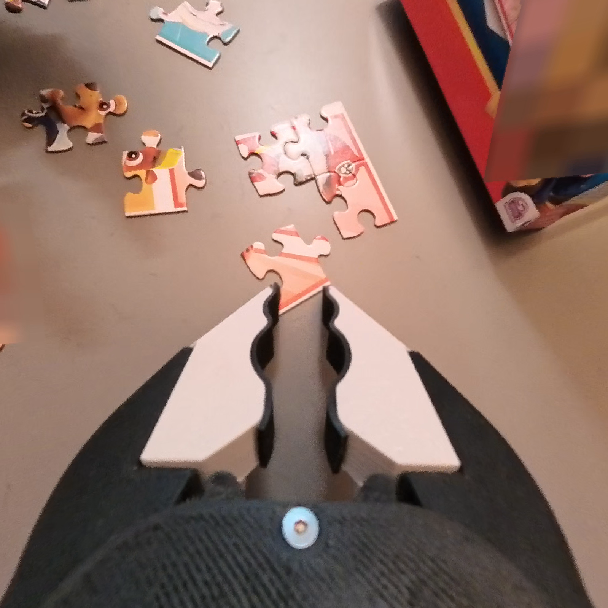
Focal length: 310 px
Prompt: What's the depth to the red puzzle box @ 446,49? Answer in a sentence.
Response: The camera is separated from the red puzzle box @ 446,49 by 16.5 centimeters.

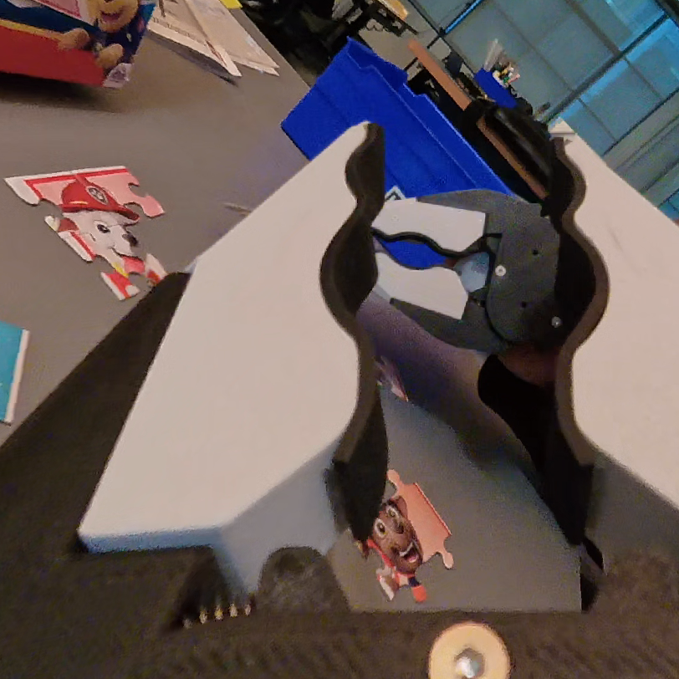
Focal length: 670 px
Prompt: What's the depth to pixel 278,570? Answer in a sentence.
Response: The camera is separated from pixel 278,570 by 6.7 centimeters.

